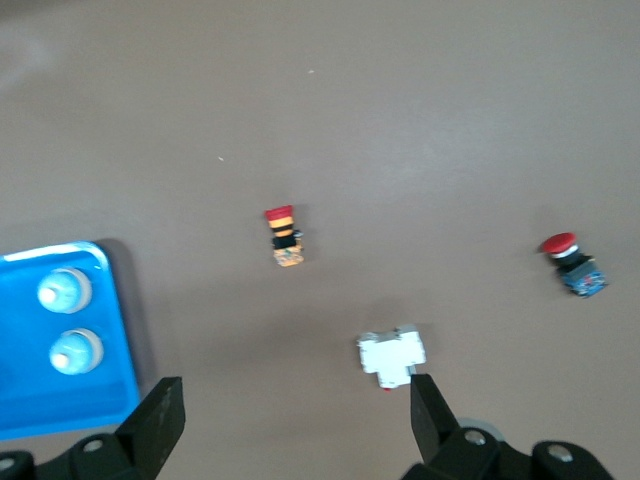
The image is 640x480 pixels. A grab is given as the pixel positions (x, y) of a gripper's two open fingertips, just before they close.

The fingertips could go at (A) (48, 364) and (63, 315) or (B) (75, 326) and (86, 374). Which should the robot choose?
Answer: B

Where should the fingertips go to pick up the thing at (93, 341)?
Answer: [[65, 324], [93, 375]]

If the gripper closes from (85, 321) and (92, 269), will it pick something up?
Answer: No

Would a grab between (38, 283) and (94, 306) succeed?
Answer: Yes

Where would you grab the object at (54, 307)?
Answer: [[58, 262], [77, 317]]

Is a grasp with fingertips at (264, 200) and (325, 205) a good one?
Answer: No

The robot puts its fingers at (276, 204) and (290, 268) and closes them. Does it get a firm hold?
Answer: Yes

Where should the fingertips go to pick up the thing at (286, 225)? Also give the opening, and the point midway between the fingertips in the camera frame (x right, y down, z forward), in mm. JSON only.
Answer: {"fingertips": [[267, 239], [308, 230]], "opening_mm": 58, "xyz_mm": [-46, -8, 521]}

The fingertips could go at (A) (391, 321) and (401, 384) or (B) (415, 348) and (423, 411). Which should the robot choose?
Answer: A

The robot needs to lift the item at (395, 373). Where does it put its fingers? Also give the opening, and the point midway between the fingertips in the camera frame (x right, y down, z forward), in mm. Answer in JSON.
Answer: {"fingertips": [[359, 360], [425, 347]], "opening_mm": 90, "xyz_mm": [94, 152, 521]}

